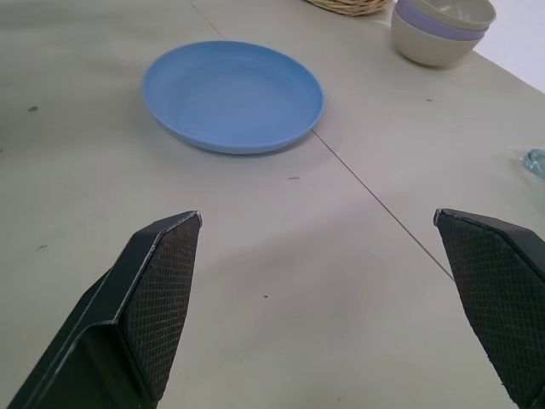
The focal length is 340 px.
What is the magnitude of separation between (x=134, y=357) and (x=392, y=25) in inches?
22.90

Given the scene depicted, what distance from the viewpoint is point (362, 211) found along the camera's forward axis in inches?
13.17

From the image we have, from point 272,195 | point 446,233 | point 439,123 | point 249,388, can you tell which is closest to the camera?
point 446,233

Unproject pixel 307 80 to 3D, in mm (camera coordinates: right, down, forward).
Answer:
(50, -155, 419)

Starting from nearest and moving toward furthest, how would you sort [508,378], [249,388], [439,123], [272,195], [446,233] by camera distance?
1. [508,378]
2. [446,233]
3. [249,388]
4. [272,195]
5. [439,123]

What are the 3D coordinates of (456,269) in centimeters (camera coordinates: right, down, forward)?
(5.2, 1.8, 9.2)

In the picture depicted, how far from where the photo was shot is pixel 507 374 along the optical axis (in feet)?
0.23

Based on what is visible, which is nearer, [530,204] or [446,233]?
[446,233]

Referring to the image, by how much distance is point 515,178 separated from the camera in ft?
1.32

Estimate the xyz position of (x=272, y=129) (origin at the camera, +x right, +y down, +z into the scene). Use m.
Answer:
(0.005, -0.082, 0.370)

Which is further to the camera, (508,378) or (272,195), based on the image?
(272,195)

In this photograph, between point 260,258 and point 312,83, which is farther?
point 312,83

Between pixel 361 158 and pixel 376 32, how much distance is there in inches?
13.58

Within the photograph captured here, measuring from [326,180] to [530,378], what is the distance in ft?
0.96

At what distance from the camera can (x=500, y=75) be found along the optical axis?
0.57m

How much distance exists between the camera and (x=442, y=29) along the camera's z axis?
0.46 meters

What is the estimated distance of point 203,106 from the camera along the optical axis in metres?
0.38

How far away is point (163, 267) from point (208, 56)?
0.40m

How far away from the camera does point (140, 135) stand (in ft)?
1.12

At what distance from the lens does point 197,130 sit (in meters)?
0.36

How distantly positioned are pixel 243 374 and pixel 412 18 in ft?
1.68

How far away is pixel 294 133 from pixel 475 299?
0.990ft

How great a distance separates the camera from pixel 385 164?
0.38 meters
